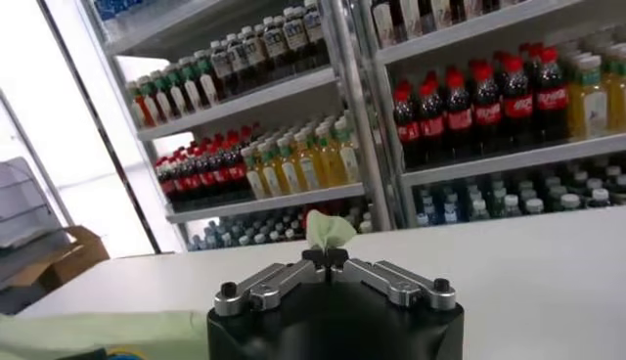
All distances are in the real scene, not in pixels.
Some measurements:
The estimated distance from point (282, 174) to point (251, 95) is 28.3 centimeters.
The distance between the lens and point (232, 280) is 54.5 centimeters.
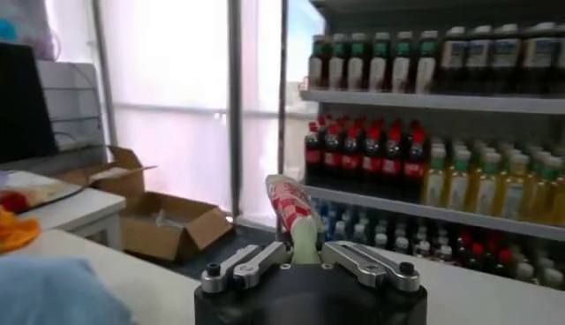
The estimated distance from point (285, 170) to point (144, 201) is 118.4 centimeters.
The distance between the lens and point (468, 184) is 92.1 centimeters.
